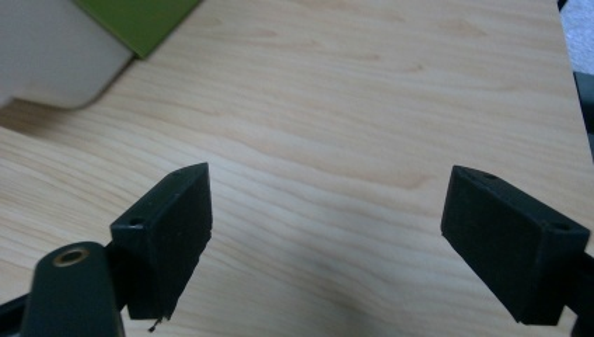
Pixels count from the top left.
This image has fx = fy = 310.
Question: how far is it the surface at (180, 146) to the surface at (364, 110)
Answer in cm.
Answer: 12.0 cm

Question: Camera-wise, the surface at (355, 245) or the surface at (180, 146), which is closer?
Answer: the surface at (355, 245)

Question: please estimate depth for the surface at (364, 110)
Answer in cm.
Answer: 20.3 cm

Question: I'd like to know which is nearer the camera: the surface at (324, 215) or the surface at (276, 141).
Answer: the surface at (324, 215)

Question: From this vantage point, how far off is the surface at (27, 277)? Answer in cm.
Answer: 14.1 cm

